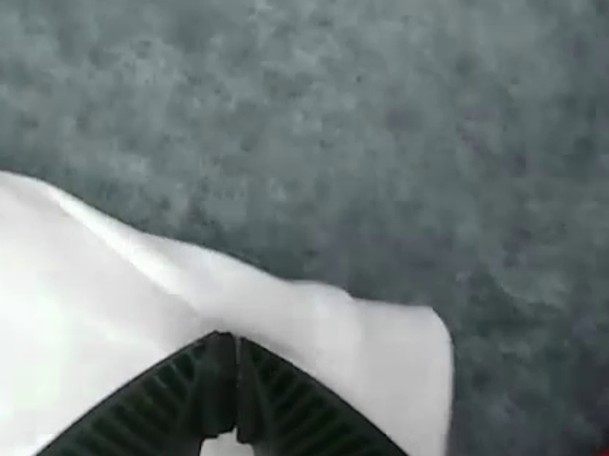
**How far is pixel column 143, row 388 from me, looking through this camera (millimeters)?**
109 mm

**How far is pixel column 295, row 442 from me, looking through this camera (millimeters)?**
100 mm

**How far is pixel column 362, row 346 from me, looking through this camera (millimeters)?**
125 mm

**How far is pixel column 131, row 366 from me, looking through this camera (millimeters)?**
123 mm

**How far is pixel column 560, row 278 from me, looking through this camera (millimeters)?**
130 mm

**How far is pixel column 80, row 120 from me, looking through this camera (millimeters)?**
112 mm

